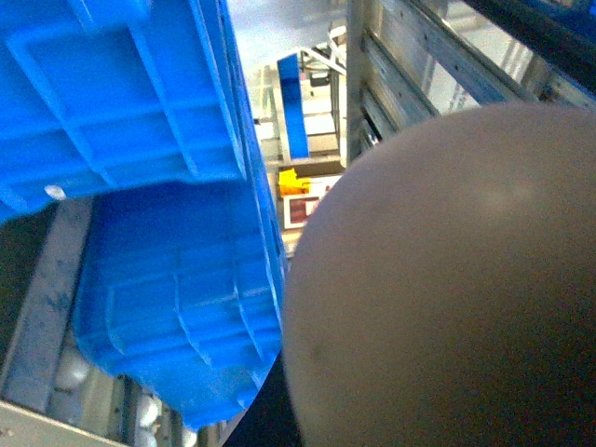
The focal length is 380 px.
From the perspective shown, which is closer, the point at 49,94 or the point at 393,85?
the point at 49,94

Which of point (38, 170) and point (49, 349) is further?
point (49, 349)

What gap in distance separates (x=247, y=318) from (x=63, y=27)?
9.15 inches

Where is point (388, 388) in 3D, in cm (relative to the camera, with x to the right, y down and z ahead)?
(1.3, 2.5, 6.1)

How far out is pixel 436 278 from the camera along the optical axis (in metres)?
0.060

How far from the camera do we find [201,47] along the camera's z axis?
16.3 centimetres

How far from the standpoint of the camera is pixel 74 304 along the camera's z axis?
30.9 centimetres

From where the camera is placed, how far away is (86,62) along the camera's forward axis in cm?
15.8

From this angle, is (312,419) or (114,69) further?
(114,69)

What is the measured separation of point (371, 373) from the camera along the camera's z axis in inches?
2.48

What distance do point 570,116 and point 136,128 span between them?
18.2 centimetres

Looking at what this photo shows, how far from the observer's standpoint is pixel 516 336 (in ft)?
0.182

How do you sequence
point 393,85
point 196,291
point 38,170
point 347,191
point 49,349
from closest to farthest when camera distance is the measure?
point 347,191, point 38,170, point 49,349, point 196,291, point 393,85

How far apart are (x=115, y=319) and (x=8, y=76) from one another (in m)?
0.200

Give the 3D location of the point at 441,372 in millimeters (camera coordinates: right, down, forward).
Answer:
(21, 22, 58)

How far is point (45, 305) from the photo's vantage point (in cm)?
25.0

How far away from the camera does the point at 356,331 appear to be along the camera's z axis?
65mm

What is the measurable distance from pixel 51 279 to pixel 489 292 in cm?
29.1

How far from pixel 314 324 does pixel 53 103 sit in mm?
164

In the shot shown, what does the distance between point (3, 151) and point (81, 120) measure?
4.8cm

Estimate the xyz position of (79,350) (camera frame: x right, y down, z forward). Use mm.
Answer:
(-187, 96, 306)

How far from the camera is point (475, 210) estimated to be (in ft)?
0.198

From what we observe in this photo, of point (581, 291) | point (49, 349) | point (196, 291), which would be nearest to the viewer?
point (581, 291)
